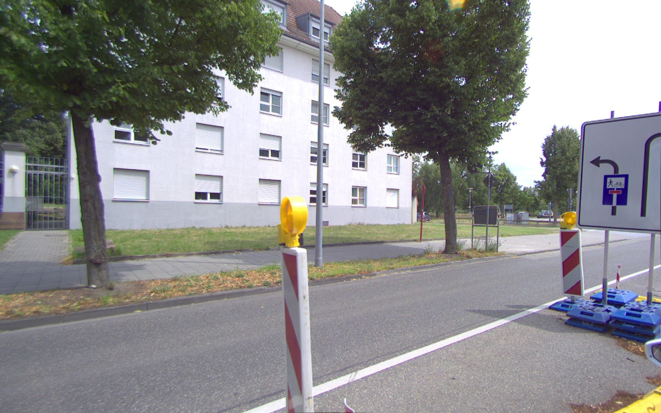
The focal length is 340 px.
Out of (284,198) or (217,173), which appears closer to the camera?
(217,173)

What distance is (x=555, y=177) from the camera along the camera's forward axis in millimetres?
42490

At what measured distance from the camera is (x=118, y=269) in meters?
7.47

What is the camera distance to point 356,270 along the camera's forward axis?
26.9 ft

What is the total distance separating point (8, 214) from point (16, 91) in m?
12.6

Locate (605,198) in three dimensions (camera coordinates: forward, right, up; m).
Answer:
(4.70, 3.77, 0.15)

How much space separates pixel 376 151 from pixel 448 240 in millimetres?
16448

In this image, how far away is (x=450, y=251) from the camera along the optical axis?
11.3 metres

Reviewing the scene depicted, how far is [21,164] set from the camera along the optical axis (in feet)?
46.8

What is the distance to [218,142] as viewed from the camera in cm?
1930

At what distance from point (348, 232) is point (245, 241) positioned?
584cm

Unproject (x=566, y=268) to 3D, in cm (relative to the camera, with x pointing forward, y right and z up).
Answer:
(564, 388, -95)

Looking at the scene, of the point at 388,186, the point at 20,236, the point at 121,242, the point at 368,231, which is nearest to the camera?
the point at 121,242

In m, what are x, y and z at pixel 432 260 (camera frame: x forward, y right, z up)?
(10.08, 2.97, -1.48)

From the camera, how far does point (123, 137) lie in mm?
16520

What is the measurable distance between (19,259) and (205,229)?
322 inches

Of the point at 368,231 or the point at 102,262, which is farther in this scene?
the point at 368,231

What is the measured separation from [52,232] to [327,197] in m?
15.2

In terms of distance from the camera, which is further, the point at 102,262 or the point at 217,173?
the point at 217,173

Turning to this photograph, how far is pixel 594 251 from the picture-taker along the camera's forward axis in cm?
1354

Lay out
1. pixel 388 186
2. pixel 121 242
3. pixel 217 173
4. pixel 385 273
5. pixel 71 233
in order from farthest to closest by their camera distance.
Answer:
pixel 388 186
pixel 217 173
pixel 71 233
pixel 121 242
pixel 385 273

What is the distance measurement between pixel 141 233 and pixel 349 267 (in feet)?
32.4

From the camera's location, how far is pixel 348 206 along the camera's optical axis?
25328 millimetres
